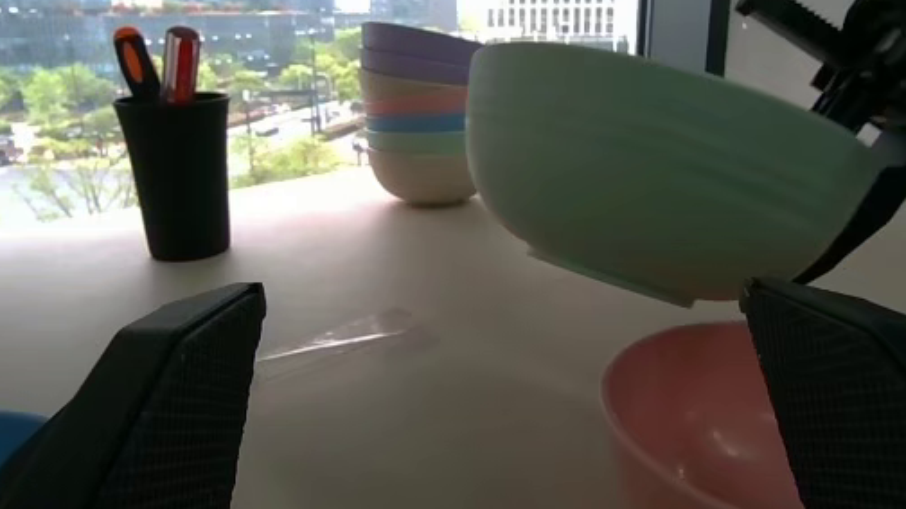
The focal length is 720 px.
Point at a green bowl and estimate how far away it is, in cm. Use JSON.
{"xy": [658, 180], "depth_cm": 22.6}
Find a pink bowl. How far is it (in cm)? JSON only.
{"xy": [701, 455], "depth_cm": 26.3}
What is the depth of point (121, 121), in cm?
51.2
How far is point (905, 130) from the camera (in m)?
0.257
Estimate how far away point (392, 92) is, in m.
0.608
